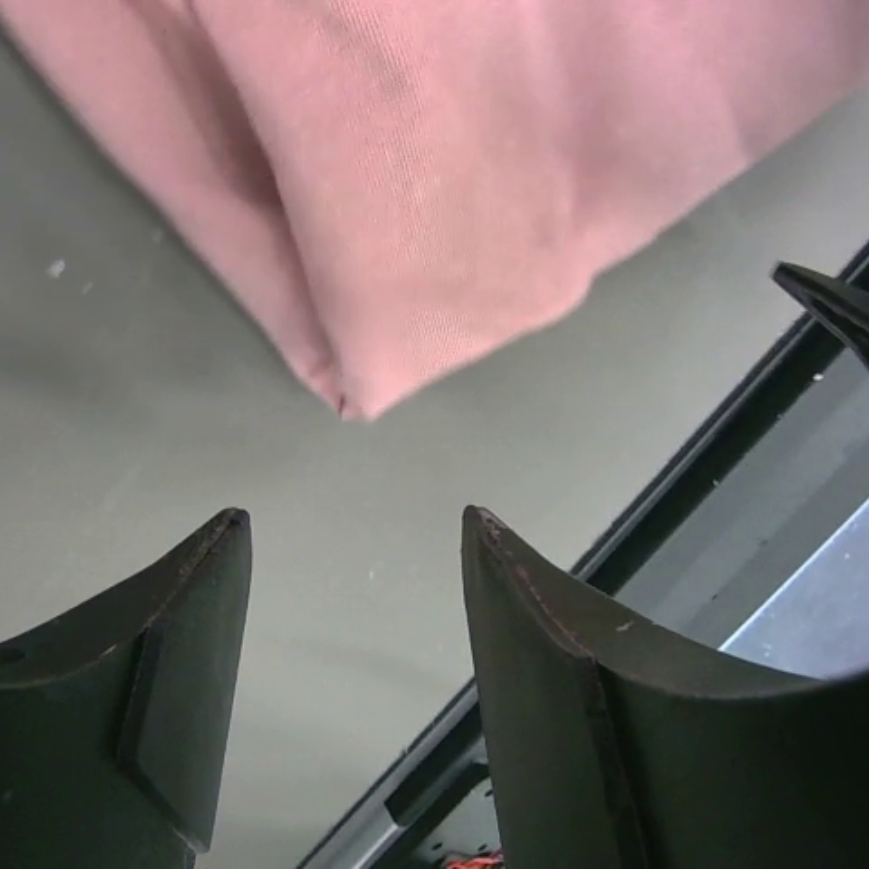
**Question:** Are my fingertips within 0.15m of the pink cloth at (410, 180)? Write 1 for yes and 0 for no.
**Answer:** 1

